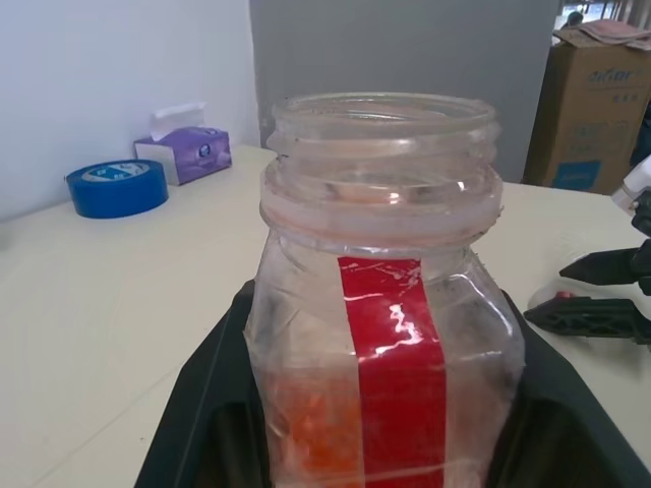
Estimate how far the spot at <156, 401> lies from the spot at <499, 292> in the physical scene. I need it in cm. 23.9 cm
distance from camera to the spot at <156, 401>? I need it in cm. 24.6 cm
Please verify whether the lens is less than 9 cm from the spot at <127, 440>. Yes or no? no
